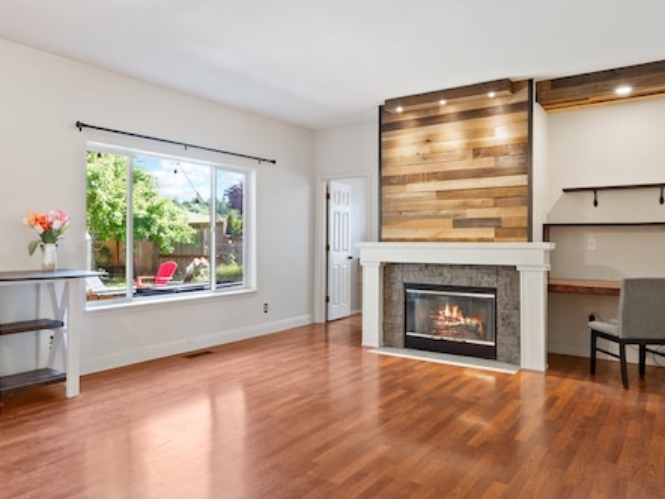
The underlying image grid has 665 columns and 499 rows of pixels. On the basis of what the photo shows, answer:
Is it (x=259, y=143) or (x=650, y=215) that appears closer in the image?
(x=650, y=215)

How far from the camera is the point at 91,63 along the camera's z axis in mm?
4394

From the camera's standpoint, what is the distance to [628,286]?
14.7ft

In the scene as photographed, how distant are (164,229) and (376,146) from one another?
9.97 feet

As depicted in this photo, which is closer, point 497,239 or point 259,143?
point 497,239

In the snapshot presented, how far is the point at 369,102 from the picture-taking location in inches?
234

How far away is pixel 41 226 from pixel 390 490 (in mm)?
3170

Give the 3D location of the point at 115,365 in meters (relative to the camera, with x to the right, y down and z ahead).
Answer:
(-2.05, 1.10, 4.72)

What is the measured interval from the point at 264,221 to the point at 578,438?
4251 millimetres

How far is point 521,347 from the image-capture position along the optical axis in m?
5.15

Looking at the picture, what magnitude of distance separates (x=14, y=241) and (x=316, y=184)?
433 cm

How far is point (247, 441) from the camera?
122 inches

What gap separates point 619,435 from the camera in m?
3.44

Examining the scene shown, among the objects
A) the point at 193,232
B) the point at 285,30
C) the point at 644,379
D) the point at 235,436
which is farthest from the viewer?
the point at 193,232

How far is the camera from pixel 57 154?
4.20m

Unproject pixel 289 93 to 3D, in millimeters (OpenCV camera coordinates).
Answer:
(-467, -1642, 5465)

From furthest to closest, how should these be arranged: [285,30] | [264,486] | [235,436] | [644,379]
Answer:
1. [644,379]
2. [285,30]
3. [235,436]
4. [264,486]

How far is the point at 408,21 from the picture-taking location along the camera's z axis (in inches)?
146

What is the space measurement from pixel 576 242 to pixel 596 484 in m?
3.45

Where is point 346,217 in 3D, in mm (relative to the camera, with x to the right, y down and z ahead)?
(192, -501, 8120)

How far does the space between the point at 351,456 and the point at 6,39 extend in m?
3.93

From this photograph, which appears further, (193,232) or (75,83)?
(193,232)

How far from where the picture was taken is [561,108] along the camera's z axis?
18.7ft
